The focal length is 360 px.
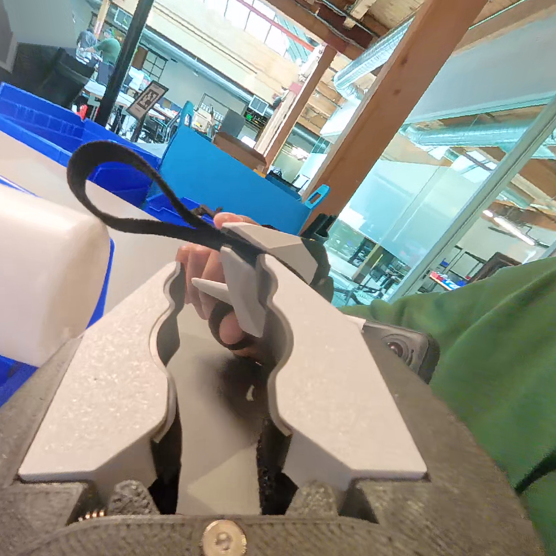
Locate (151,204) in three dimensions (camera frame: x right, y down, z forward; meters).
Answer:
(-0.259, -0.142, 0.692)

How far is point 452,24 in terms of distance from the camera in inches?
63.18

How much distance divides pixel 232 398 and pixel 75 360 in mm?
244

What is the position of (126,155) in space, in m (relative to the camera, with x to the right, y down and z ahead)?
(-0.067, -0.052, 0.151)

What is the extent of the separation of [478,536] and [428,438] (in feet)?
0.06

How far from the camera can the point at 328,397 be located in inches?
3.07

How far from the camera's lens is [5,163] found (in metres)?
0.45

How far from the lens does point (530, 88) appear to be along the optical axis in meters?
3.21

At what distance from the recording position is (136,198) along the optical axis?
82.5 cm

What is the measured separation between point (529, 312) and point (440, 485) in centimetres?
33.5

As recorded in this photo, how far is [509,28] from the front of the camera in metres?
3.94

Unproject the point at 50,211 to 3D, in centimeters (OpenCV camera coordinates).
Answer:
(-9.4, -2.6, 13.5)

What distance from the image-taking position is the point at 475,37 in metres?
4.47

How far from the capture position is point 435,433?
0.241 ft

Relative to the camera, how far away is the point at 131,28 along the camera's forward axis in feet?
4.24
